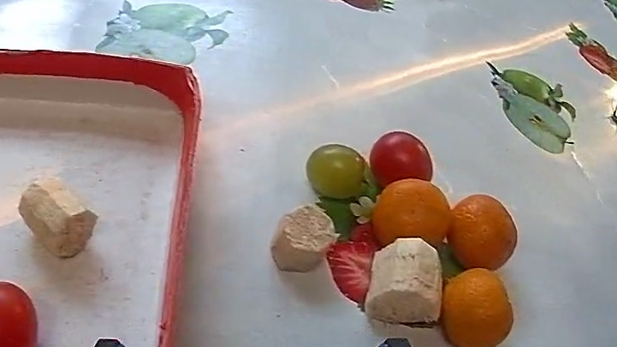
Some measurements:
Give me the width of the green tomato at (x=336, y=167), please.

I'd put it at 1.1 inches.

